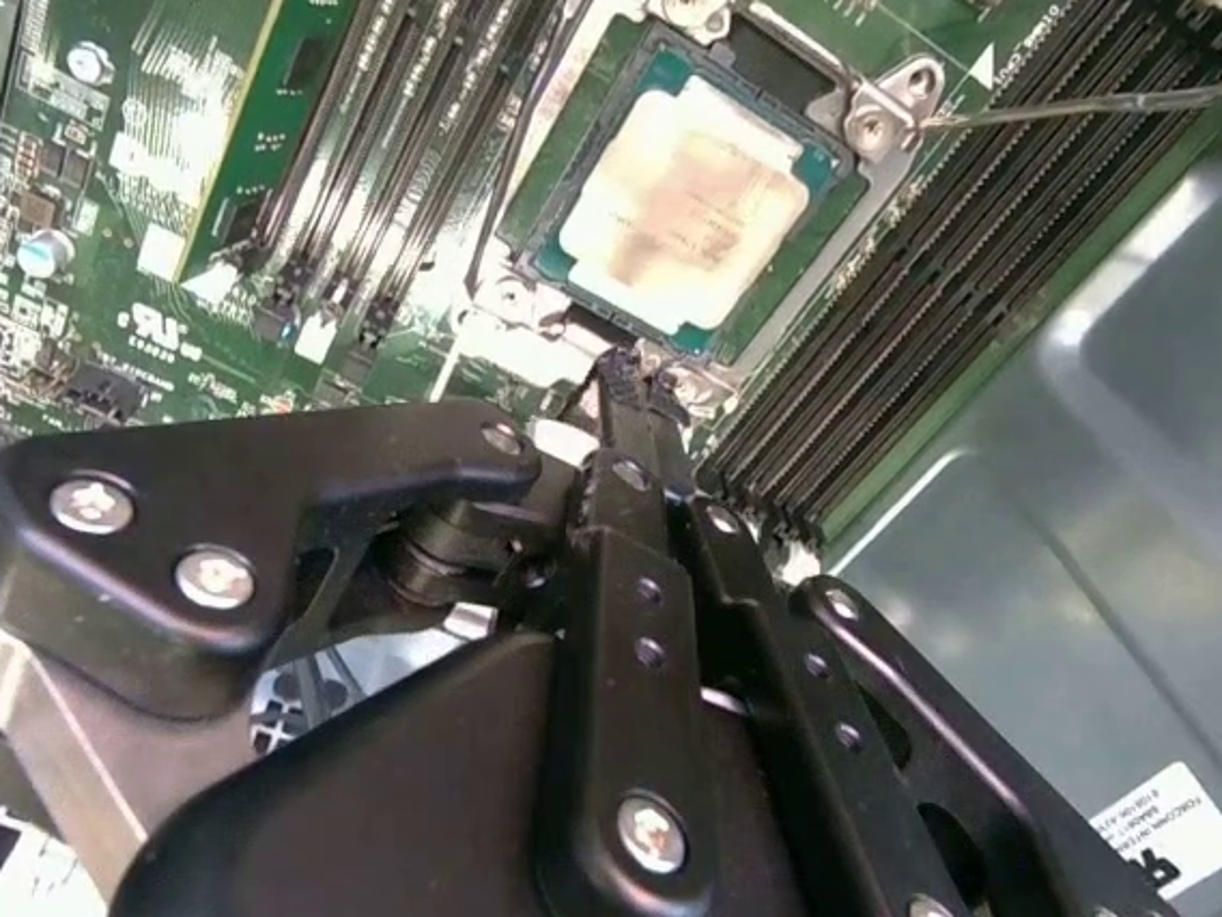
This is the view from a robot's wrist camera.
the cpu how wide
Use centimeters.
4.3
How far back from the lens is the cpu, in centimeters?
17.8
